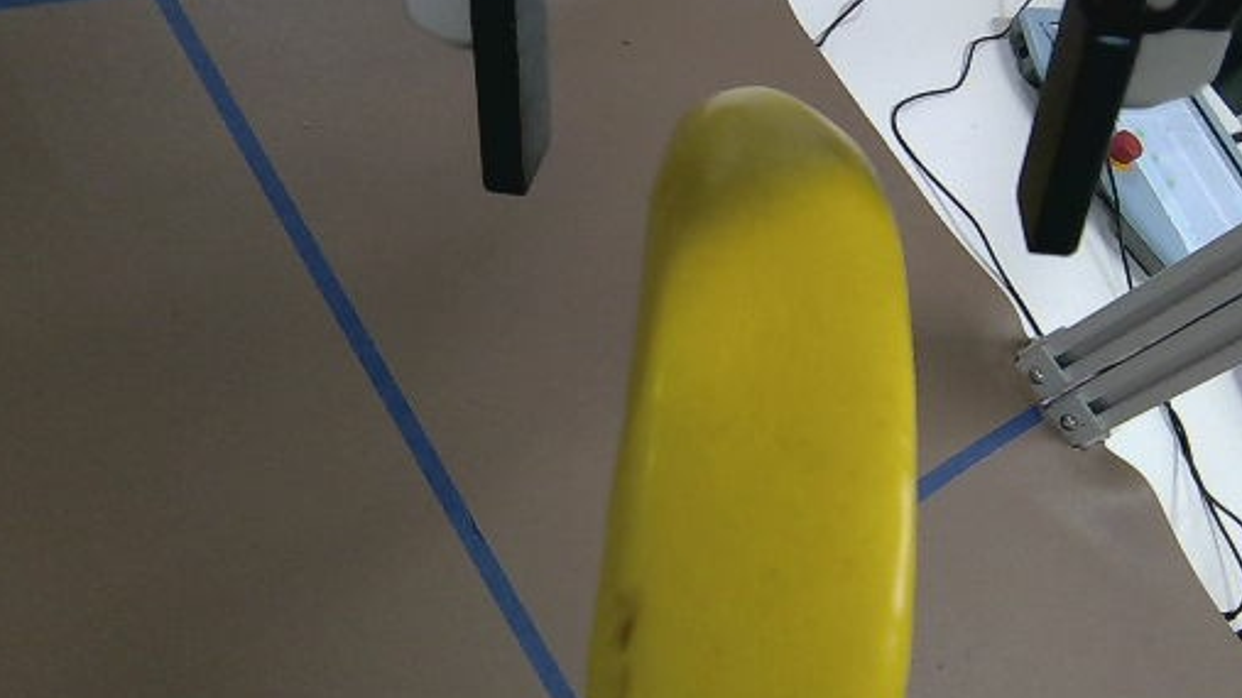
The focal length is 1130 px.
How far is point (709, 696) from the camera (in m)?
0.113
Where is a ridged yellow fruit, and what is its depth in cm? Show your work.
Location: (748, 677)
Opposite edges: (614, 498), (911, 531)
Size in the image = √((911 − 614)² + (531 − 498)²) = 299 px
Actual size ≈ 3.2 cm
Depth = focal length × actual size ÷ size in the image = 1130 × 3.2 ÷ 299 = 12.1 cm
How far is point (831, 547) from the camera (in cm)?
11.6
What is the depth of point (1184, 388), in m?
0.617
